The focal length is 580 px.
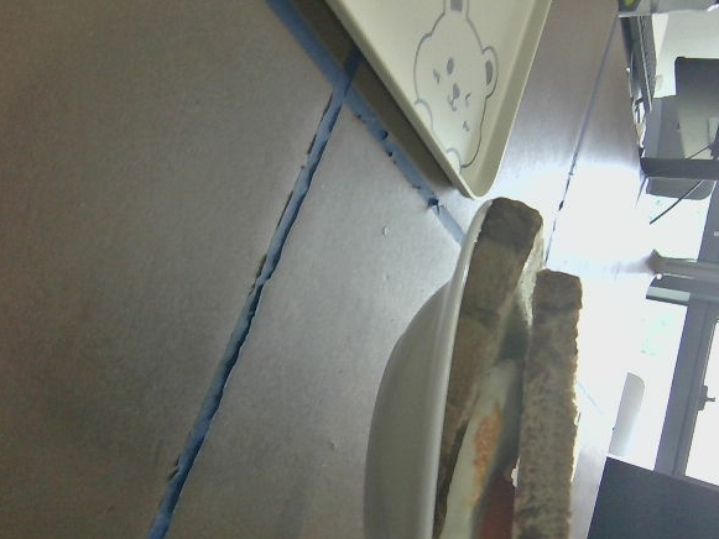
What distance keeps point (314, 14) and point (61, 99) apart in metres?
0.116

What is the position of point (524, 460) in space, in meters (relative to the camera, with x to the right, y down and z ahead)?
(0.044, 0.052, 0.154)

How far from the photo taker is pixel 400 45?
290 mm

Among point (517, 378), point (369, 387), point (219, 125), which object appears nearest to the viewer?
point (517, 378)

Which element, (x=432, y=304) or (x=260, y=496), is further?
(x=260, y=496)

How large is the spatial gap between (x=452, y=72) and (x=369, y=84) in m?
0.081

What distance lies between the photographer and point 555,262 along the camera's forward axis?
571mm

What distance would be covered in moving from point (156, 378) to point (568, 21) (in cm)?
44.2

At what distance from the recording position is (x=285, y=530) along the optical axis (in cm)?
28.6

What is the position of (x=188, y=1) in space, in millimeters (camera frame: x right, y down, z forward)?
(-56, -88, 191)

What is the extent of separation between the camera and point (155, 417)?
210mm

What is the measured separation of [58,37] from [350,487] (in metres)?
0.264

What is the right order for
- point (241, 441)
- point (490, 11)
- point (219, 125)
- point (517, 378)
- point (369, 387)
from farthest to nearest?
point (490, 11) > point (369, 387) > point (241, 441) > point (219, 125) > point (517, 378)

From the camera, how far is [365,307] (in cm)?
30.9

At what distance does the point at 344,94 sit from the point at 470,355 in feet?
0.488

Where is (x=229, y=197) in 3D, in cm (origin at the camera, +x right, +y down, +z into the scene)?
(-4.9, -2.7, 22.0)

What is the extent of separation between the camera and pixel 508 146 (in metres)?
0.421

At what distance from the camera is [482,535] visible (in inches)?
6.15

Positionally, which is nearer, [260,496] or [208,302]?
[208,302]

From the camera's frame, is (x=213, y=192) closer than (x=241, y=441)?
Yes

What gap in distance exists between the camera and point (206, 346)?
22.3cm

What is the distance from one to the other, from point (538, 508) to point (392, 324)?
0.191 m

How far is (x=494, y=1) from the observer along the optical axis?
0.364m
